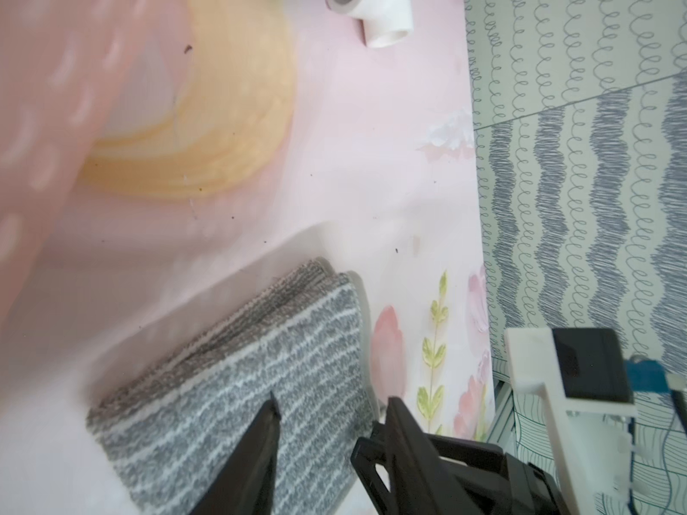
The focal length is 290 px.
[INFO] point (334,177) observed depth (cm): 19.4
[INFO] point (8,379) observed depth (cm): 9.3
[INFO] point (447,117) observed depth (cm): 30.7
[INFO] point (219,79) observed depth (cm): 13.8
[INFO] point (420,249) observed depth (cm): 27.4
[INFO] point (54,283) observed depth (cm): 9.9
